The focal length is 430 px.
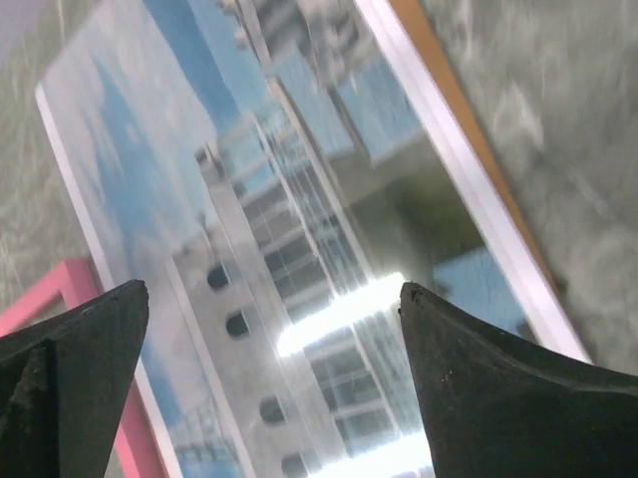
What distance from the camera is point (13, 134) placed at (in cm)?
41.4

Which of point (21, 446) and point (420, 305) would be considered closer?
point (21, 446)

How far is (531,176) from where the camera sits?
20.4 centimetres

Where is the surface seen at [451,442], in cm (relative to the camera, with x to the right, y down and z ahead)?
(3.1, 4.8, 10.4)

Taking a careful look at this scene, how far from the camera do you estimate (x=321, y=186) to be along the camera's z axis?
253mm

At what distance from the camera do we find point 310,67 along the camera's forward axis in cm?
25.1

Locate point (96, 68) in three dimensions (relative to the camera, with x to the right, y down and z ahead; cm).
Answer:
(-18.4, -14.1, 34.1)

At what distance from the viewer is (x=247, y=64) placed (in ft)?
0.888

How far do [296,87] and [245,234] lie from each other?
3.82 inches

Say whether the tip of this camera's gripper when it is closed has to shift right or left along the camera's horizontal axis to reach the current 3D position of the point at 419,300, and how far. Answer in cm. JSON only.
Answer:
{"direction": "right", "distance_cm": 4.6}

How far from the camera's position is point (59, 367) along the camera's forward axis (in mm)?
89

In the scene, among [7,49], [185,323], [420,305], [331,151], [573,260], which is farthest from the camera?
[7,49]

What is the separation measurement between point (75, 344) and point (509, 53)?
211mm

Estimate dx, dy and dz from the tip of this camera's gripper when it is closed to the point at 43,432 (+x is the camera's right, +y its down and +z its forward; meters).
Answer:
(-0.040, 0.021, -0.065)

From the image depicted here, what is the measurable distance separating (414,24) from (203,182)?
0.535ft

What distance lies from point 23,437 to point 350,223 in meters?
0.190

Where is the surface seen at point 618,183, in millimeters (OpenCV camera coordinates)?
(126, -23, 190)

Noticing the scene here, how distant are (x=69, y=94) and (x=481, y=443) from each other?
1.336 ft

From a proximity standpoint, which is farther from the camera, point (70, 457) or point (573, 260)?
point (573, 260)

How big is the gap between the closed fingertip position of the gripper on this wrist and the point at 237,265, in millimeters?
143

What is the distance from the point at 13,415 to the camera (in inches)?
2.93

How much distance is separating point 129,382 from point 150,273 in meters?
0.210

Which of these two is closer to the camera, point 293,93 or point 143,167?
point 293,93

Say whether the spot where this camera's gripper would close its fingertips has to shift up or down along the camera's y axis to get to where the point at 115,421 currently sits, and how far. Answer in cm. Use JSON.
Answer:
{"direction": "down", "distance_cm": 3.4}

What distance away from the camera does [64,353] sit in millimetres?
91

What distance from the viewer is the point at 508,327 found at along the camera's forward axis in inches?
8.30

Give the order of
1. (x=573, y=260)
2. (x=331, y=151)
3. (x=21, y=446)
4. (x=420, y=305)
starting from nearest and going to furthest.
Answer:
(x=21, y=446)
(x=420, y=305)
(x=573, y=260)
(x=331, y=151)
